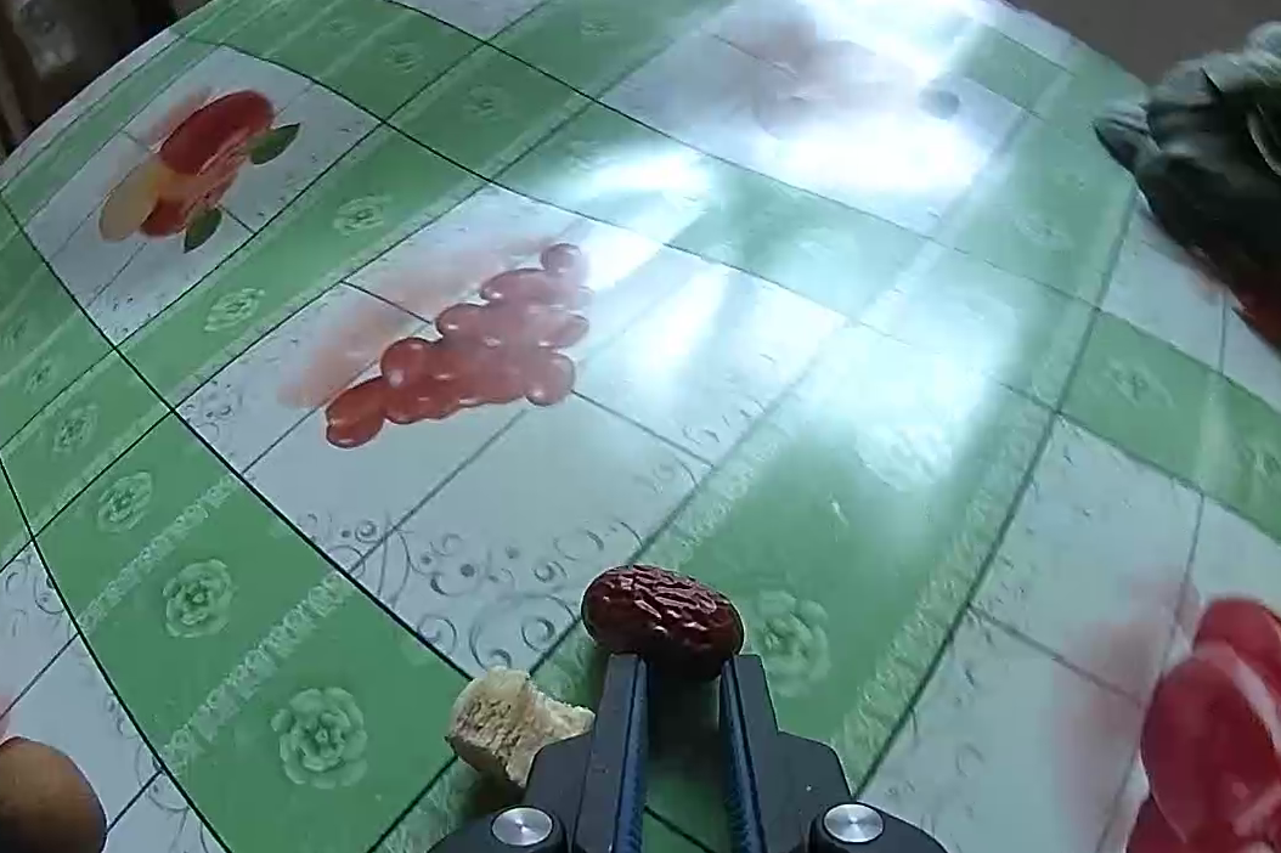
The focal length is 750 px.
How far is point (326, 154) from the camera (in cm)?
25.4
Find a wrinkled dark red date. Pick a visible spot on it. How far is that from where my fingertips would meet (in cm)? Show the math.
Where the fingertips would meet: pixel (675, 698), depth ≈ 12.9 cm
Wrinkled dark red date: pixel (652, 613), depth ≈ 12.6 cm
Forward = object depth − fingertip depth = 12.6 − 12.9 = -0.3 cm
Right of the fingertips ≈ -0.4 cm
Down from the fingertips ≈ -1.6 cm
Total distance = √(forward² + right² + down²) = √((-0.3)² + (-0.4)² + (-1.6)²) = 1.7 cm
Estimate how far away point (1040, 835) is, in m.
0.114
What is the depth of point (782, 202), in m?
0.240
